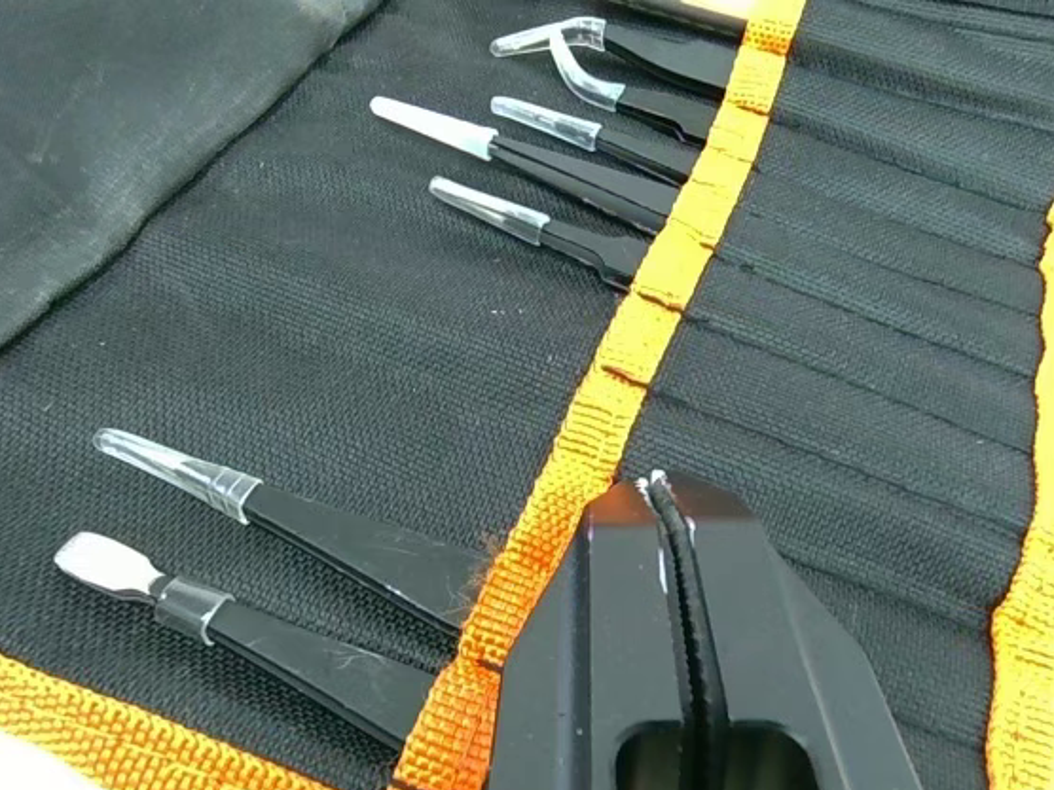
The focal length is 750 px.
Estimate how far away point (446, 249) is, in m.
0.13
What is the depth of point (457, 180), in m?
0.14
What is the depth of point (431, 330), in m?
0.12
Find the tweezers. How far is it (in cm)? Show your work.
Pixel: (696, 65)
Edge pixels: (521, 31), (731, 73)
Size in the image = √((731 − 521)² + (73 − 31)²) = 214 px
Actual size ≈ 4.6 cm
Depth = focal length × actual size / size in the image = 750 × 4.6 / 214 = 16.1 cm
